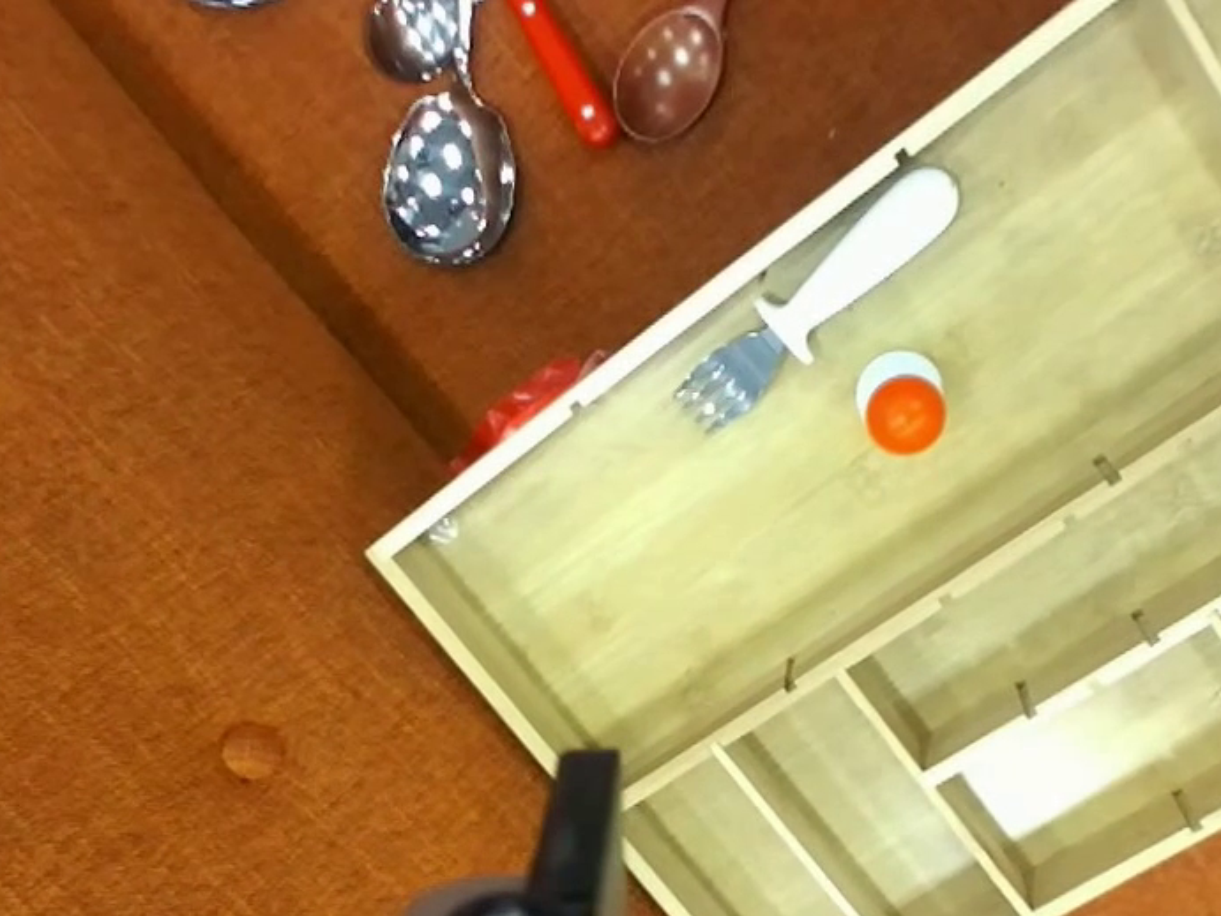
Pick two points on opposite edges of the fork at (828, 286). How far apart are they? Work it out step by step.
Actual span ~ 13.6 cm
Edges: (696, 418), (946, 171)
Span in the image = sqrt((946 - 696)**2 + (418 - 171)**2) = 351 px
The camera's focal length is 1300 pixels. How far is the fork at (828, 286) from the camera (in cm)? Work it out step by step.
Distance = focal length * actual span / span in the image = 1300 * 13.6 / 351 = 50.4 cm
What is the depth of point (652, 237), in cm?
63.4
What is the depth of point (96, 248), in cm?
53.8
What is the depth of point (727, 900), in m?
0.63
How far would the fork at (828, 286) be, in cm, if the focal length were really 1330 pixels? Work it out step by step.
Distance = focal length * actual span / span in the image = 1330 * 13.6 / 351 = 51.5 cm
